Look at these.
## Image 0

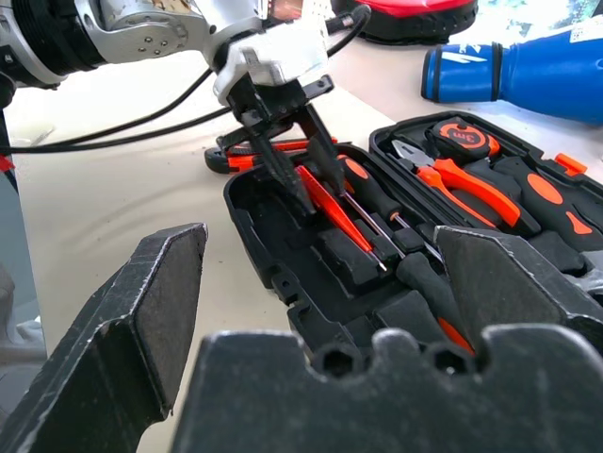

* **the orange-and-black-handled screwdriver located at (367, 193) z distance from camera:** 11.5 in
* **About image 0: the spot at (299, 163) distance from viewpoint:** 12.5 in
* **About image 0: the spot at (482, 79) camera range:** 15.8 in
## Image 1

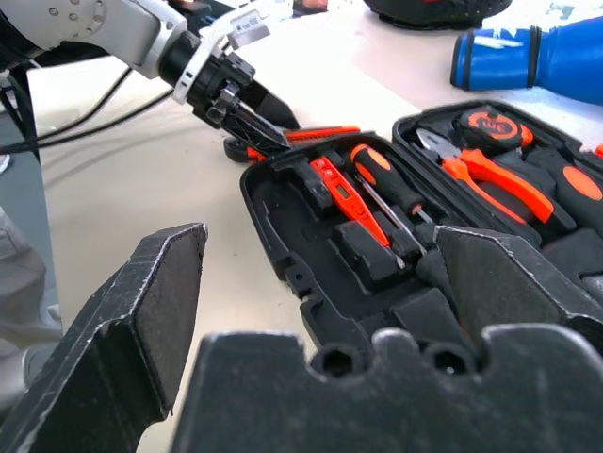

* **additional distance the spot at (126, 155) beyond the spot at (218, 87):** 2.4 in
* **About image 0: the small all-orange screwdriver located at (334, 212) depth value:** 10.9 in
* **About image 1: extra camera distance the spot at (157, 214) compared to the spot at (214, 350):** 9.5 in
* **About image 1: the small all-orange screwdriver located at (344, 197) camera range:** 11.0 in
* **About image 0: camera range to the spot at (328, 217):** 11.1 in
